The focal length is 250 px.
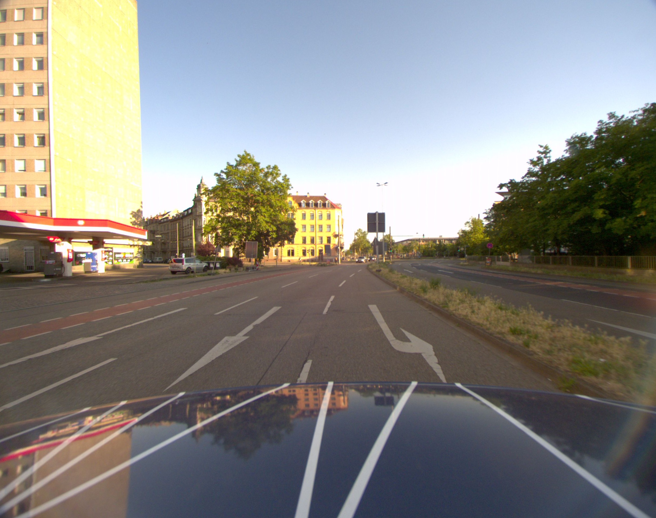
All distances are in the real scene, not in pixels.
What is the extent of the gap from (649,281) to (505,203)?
1357cm

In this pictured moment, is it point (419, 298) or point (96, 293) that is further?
point (96, 293)

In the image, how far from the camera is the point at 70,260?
19875 millimetres

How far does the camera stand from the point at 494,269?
25.9 m

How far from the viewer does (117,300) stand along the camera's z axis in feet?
37.0

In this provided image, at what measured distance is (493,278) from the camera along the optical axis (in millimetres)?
16512

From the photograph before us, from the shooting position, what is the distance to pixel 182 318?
734 cm

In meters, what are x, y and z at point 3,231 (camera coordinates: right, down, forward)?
(-22.55, -1.94, 17.42)

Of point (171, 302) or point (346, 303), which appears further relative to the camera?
point (171, 302)

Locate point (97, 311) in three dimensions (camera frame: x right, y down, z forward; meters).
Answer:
(-8.12, 1.85, 8.81)

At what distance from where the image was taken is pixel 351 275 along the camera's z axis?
20.3 m

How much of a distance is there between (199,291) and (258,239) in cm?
2347

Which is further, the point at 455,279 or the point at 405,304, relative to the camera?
the point at 455,279

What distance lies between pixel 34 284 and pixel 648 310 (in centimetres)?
3033

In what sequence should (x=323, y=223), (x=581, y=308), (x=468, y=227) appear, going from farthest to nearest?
(x=323, y=223) > (x=468, y=227) > (x=581, y=308)

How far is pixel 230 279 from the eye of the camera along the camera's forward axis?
2100 cm

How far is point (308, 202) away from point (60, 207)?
169 ft

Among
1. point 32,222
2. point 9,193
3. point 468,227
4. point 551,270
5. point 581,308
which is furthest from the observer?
point 468,227

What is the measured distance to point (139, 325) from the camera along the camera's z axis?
21.9 feet

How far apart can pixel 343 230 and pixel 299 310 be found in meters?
65.5

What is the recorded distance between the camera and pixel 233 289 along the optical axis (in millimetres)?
13663

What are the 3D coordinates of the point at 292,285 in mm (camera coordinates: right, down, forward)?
(-2133, 1576, 14718)

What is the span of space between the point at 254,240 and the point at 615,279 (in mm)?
35262
